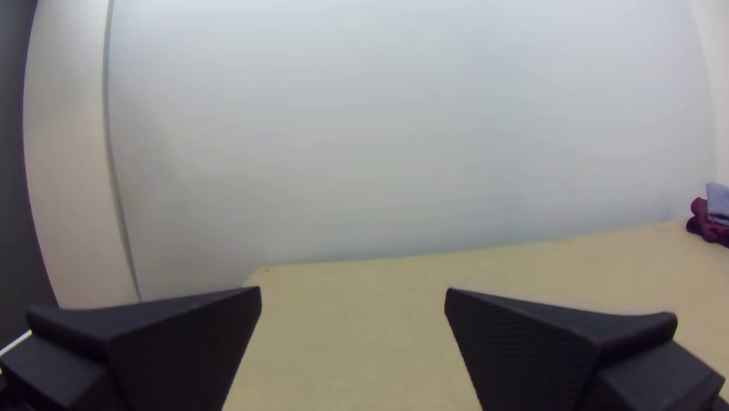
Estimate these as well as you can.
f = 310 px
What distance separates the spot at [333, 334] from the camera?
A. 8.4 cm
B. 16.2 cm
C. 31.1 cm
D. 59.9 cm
C
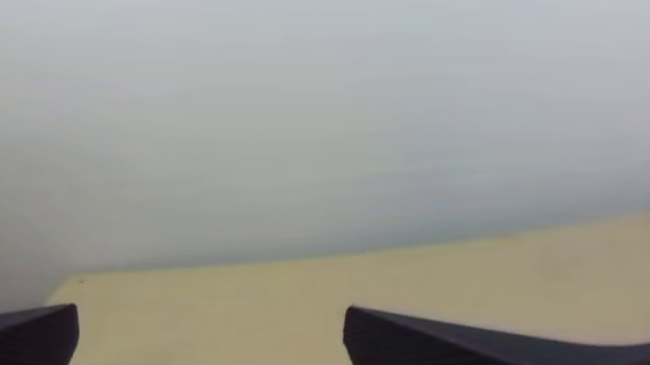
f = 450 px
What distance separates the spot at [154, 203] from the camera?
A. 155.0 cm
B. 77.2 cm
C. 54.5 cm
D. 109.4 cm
C
